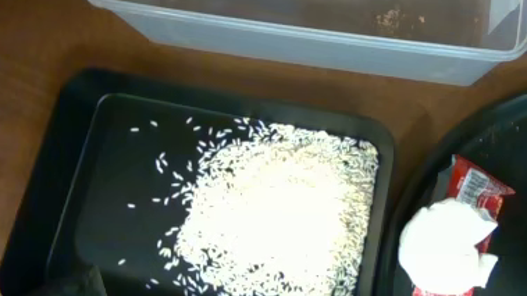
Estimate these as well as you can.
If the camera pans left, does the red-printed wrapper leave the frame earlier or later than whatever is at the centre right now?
earlier
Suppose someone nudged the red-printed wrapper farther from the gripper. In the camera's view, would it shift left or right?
right
